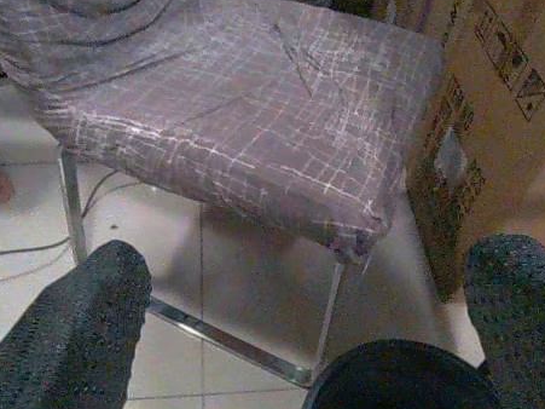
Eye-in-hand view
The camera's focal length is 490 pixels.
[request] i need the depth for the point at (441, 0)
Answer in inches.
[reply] About 35.7 in
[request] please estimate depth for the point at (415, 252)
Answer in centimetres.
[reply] About 96.1 cm
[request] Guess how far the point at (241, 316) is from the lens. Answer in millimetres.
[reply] About 853 mm
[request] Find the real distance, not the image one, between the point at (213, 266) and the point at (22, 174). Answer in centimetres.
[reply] About 47.9 cm
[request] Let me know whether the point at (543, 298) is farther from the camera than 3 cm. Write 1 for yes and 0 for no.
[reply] 1
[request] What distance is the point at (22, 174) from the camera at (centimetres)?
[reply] About 104.4 cm
